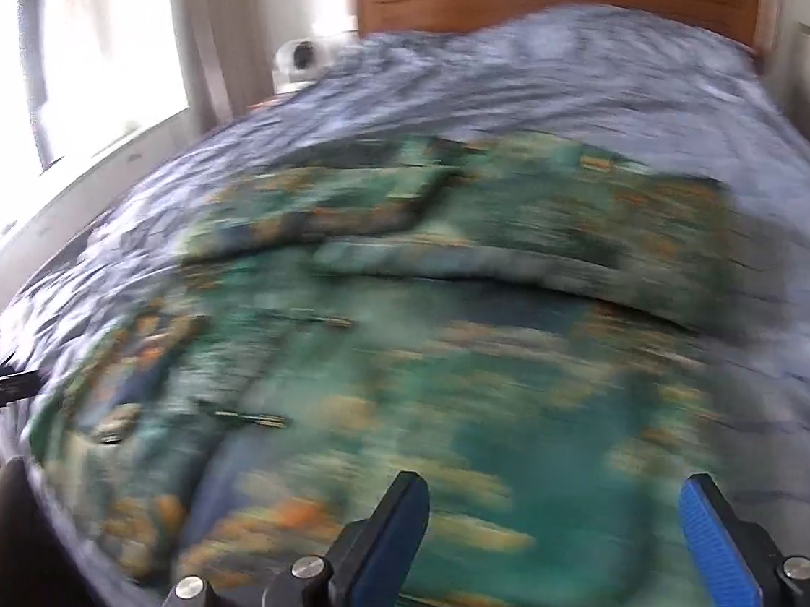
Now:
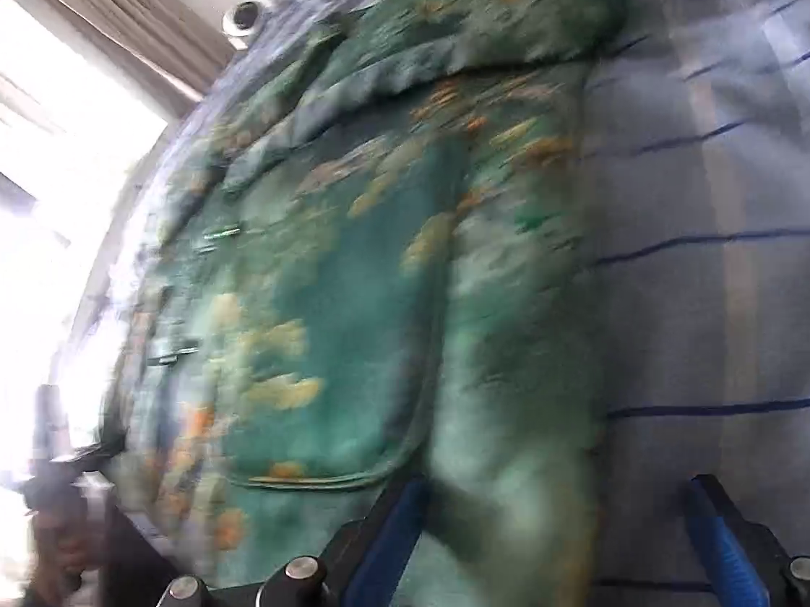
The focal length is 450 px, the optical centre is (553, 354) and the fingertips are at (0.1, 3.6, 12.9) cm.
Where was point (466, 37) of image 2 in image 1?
[632, 278]
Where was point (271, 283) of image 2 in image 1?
[446, 424]
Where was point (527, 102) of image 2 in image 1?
[690, 371]
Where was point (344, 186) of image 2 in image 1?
[527, 369]
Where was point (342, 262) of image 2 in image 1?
[544, 442]
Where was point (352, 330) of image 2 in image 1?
[561, 504]
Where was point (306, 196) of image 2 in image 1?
[472, 352]
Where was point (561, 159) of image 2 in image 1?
[715, 426]
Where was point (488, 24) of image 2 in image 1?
[651, 277]
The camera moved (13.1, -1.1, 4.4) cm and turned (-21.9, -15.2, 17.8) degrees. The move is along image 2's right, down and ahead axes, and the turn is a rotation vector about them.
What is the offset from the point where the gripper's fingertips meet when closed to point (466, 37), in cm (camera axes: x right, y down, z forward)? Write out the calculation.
In image 1: (632, 278)
Lens distortion: too large to triangulate
Depth by eye ≈ 19.7 cm
Right of the camera ≈ -4.7 cm
Down from the camera ≈ -17.3 cm
Offset = (right, down, depth) - fingertips = (-4.7, -17.3, 19.7) - (0.1, 3.6, 12.9) = (-4.8, -20.9, 6.8) cm
Between the fingers? no
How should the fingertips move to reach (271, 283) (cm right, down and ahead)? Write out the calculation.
In image 1: (446, 424)
Lens distortion: too large to triangulate
Depth by eye ≈ 17.1 cm
Right of the camera ≈ -12.7 cm
Down from the camera ≈ -3.2 cm
Offset = (right, down, depth) - fingertips = (-12.7, -3.2, 17.1) - (0.1, 3.6, 12.9) = (-12.8, -6.8, 4.2) cm
Between the fingers? no
